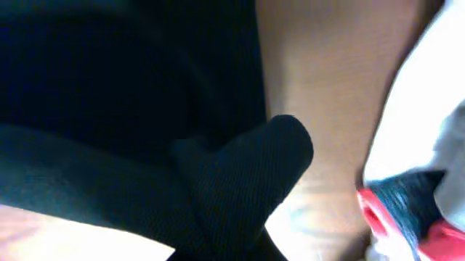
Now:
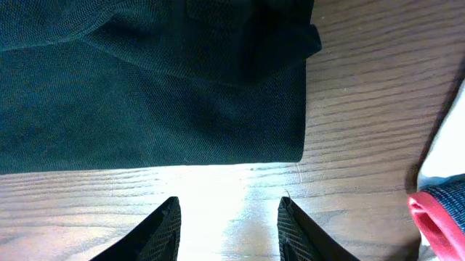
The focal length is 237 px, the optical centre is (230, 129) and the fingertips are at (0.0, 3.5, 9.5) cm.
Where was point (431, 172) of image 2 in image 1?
[371, 174]
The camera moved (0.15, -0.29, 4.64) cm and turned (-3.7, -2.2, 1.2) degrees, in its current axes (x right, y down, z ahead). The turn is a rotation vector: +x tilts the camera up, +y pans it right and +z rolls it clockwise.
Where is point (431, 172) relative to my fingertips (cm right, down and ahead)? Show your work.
Match in image 1: (371, 174)
Lens distortion: small
With the camera's turn undone = (371, 174) rotated by (3.7, 2.2, -1.2) degrees = (383, 156)
Disparity in x = 383 − 431 = -48 px
Pixels from centre = 383 − 230 = 153 px
Depth = (focal length × move right − pixels from centre × move ahead) ÷ disparity = (237 × 0.15 − 153 × 4.64) ÷ (-48) = (35.55 − 709.92) ÷ (-48) = -674.37 ÷ (-48) = 14.0 cm
Right of the camera ≈ 12.1 cm
Down from the camera ≈ 2.6 cm
Offset = (right, down, depth) − fingertips = (12.1, 2.6, 14.0) − (0.0, 3.5, 9.5) = (12.1, -0.9, 4.5) cm
Would the fingertips close on that exact spot? no
